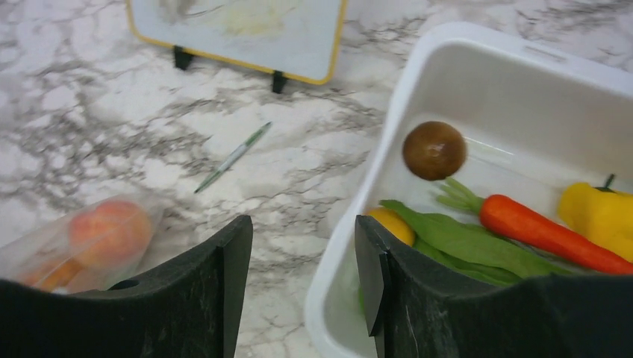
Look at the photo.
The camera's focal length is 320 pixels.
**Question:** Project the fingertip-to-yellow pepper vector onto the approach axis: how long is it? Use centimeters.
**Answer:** 10.3 centimeters

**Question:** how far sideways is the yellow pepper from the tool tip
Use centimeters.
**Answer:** right by 29.3 centimeters

